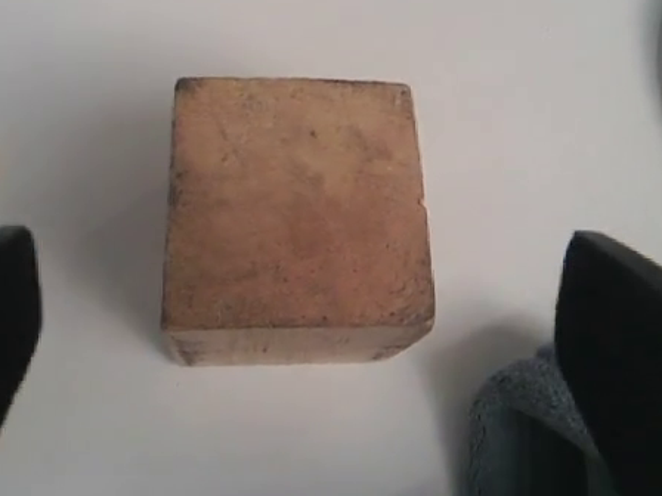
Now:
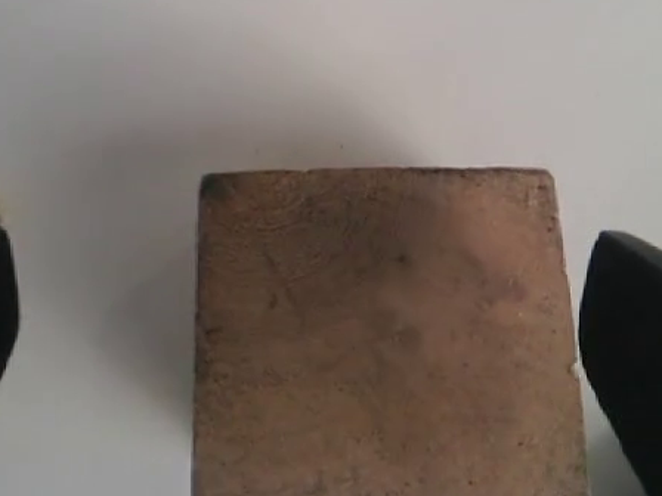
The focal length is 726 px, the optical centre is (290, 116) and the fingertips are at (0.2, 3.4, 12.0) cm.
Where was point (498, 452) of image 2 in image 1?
[373, 252]
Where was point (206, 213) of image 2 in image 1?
[179, 102]
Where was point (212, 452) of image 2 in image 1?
[178, 250]
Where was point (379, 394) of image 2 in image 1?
[294, 215]
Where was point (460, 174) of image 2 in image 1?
[351, 84]
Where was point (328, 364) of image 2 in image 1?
[261, 196]
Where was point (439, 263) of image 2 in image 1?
[336, 136]
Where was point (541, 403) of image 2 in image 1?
[401, 222]
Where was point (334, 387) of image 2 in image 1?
[265, 210]
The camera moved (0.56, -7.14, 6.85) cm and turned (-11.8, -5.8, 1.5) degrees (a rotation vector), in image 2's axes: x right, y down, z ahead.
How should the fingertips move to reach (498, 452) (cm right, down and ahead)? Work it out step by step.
Match in image 1: (373, 252)
Lens distortion: small
Corrected for the turn = (373, 252) rotated by (11.8, 5.8, -1.5) degrees = (448, 99)
Disparity in y = 99 − 452 = -353 px
Pixels from centre = 99 − 116 = -17 px
Depth = (focal length × move down − pixels from centre × move ahead) / disparity = (726 × (-7.14) − (-17) × 6.85) / (-353) = (-5183.64 − (-116.45)) / (-353) = -5067.19 / (-353) = 14.4 cm
Right of the camera = (x − centre x) × depth / focal length = (498 − 290) × 14.4 / 726 = 4.1 cm
Down from the camera = (y − centre y) × depth / focal length = (452 − 116) × 14.4 / 726 = 6.7 cm
Offset = (right, down, depth) − fingertips = (4.1, 6.7, 14.4) − (0.2, 3.4, 12.0) = (3.9, 3.3, 2.4) cm
Would closing now pinch that exact spot? no
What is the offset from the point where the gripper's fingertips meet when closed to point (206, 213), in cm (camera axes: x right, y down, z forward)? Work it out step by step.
Match in image 1: (179, 102)
Lens distortion: small
Corrected for the turn = (179, 102) rotated by (11.8, 5.8, -1.5) degrees = (249, -47)
Disparity in y = -47 − 213 = -260 px
Pixels from centre = -47 − 116 = -163 px
Depth = (focal length × move down − pixels from centre × move ahead) / disparity = (726 × (-7.14) − (-163) × 6.85) / (-260) = (-5183.64 − (-1116.55)) / (-260) = -4067.09 / (-260) = 15.6 cm
Right of the camera = (x − centre x) × depth / focal length = (206 − 290) × 15.6 / 726 = -1.8 cm
Down from the camera = (y − centre y) × depth / focal length = (213 − 116) × 15.6 / 726 = 2.1 cm
Offset = (right, down, depth) − fingertips = (-1.8, 2.1, 15.6) − (0.2, 3.4, 12.0) = (-2.0, -1.3, 3.6) cm
Would closing now pinch that exact spot? no
